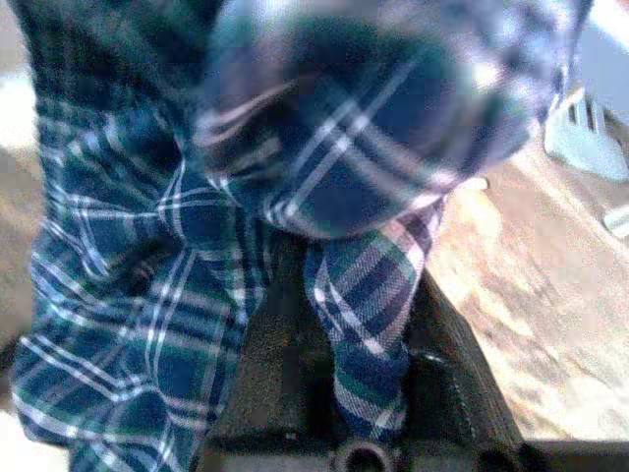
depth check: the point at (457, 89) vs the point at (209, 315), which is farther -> point at (209, 315)
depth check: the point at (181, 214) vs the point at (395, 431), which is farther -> point at (181, 214)
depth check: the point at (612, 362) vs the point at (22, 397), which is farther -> point at (612, 362)
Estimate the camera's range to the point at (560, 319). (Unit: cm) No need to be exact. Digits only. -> 103
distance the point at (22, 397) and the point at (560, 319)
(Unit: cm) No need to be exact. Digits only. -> 118
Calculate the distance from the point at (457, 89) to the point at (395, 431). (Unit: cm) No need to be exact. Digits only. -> 5
